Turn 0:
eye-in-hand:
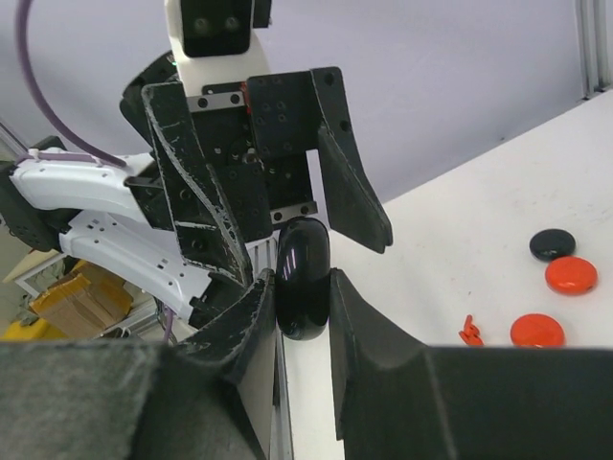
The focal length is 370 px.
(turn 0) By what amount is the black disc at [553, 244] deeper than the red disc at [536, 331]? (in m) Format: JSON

{"value_m": 0.072}

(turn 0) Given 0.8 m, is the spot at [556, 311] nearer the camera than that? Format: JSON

{"value": true}

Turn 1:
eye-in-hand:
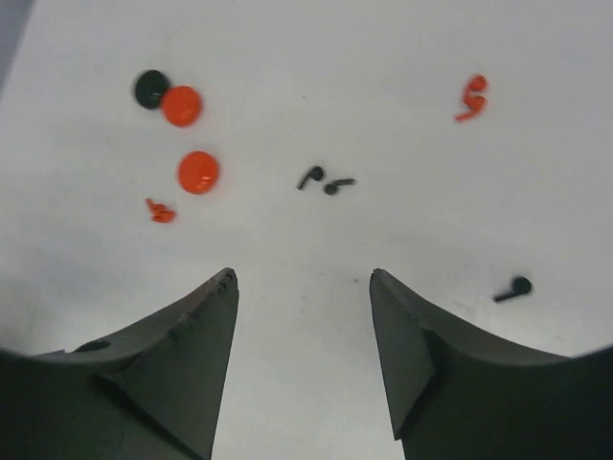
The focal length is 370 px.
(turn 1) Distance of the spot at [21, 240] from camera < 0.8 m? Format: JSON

{"value": true}

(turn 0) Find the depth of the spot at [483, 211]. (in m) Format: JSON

{"value_m": 0.586}

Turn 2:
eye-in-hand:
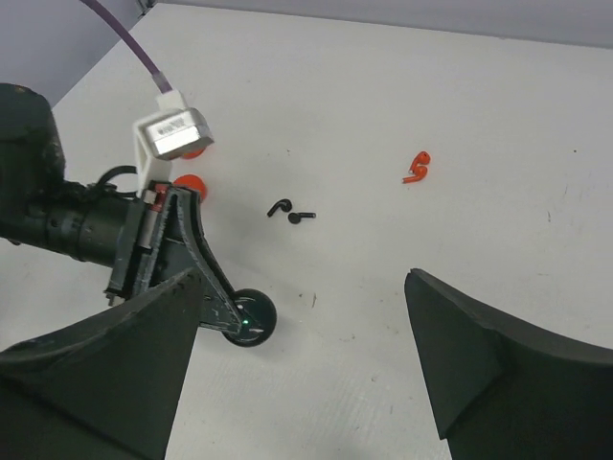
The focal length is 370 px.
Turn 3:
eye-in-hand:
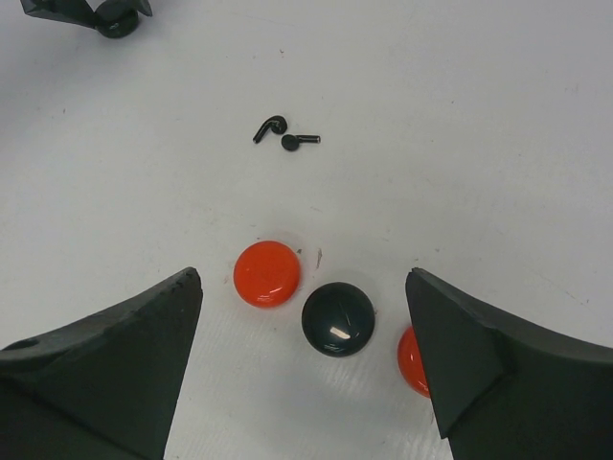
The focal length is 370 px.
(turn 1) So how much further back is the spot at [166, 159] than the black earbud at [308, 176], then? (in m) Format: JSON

{"value_m": 0.064}

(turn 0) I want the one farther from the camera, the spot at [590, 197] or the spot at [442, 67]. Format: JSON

{"value": "spot at [442, 67]"}

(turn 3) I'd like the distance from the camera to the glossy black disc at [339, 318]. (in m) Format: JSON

{"value_m": 0.242}

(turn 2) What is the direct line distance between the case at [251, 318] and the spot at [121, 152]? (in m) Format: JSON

{"value_m": 0.407}

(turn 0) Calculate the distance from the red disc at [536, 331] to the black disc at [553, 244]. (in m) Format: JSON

{"value_m": 0.130}

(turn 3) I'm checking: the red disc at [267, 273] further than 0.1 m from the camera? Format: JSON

{"value": true}

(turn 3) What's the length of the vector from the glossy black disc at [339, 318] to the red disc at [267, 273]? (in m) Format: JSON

{"value_m": 0.059}

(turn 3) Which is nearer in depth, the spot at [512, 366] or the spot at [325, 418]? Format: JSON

{"value": "spot at [512, 366]"}

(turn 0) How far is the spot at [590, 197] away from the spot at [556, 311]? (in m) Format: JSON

{"value_m": 0.201}

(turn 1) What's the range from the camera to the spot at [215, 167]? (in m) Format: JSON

{"value_m": 0.419}

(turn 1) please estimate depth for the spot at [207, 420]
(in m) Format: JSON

{"value_m": 0.103}

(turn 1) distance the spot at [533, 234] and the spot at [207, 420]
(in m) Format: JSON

{"value_m": 0.323}

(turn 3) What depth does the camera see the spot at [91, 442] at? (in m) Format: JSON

{"value_m": 0.076}

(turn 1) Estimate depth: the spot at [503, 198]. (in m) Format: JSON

{"value_m": 0.339}

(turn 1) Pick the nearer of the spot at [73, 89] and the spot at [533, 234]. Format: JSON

{"value": "spot at [533, 234]"}

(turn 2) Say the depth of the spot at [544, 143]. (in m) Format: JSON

{"value_m": 0.440}

